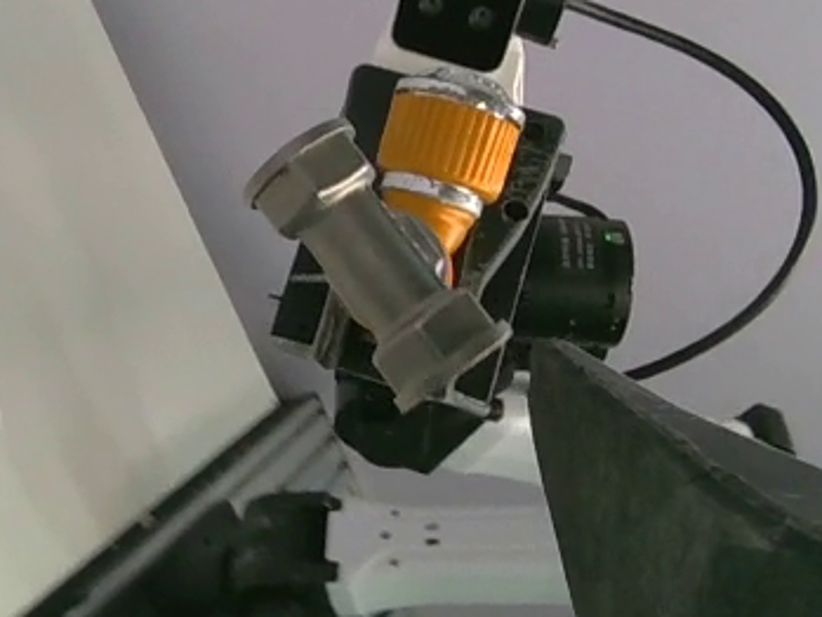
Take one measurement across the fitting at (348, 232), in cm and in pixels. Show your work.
Actual size ≈ 5.2 cm
Opposite edges: (280, 147), (461, 374)
Size in pixels = √((461 - 280)² + (374 - 147)²) = 290 px
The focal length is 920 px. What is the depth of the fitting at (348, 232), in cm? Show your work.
Depth = focal length · actual size / size in pixels = 920 · 5.2 / 290 = 16.5 cm
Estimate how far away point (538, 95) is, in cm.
78.8
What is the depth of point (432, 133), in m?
0.25
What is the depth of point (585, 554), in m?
0.12
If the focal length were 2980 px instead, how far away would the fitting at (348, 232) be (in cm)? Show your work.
Depth = focal length · actual size / size in pixels = 2980 · 5.2 / 290 = 53.4 cm
